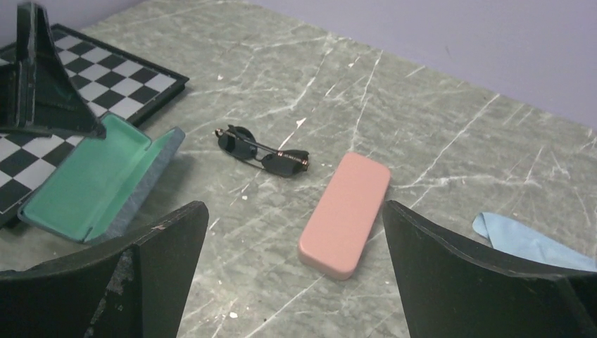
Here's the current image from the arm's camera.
Operator: the pink case how wide
(in centimetres)
Robot: 6.7 cm.
